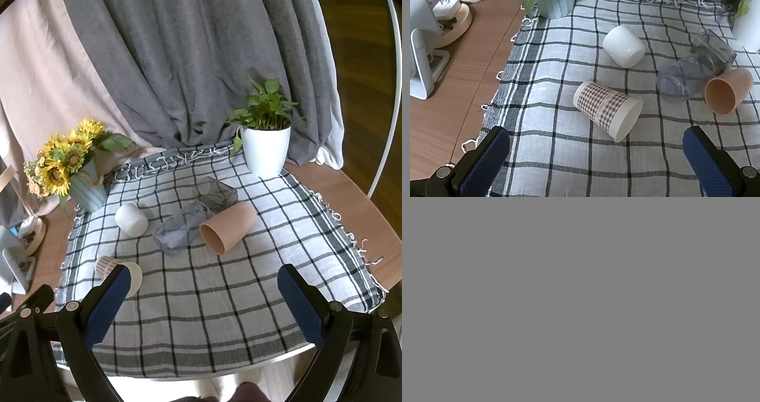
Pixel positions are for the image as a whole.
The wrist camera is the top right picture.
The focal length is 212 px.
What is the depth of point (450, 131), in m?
0.31
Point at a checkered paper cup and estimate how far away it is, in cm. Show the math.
Position in the image: (606, 110)
Opposite edges: (593, 122), (618, 91)
Size in the image = √((618 − 593)² + (122 − 91)²) = 40 px
Real size ≈ 5.8 cm
Distance = focal length × real size ÷ size in the image = 212 × 5.8 ÷ 40 = 30.7 cm
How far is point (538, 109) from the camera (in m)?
0.35
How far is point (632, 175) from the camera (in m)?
0.28
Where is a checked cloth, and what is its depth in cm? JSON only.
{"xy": [584, 178], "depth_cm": 28.1}
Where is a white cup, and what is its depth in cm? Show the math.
Position in the image: (623, 46)
Opposite edges: (608, 32), (639, 62)
Size in the image = √((639 − 608)² + (62 − 32)²) = 43 px
Real size ≈ 8.3 cm
Distance = focal length × real size ÷ size in the image = 212 × 8.3 ÷ 43 = 40.9 cm
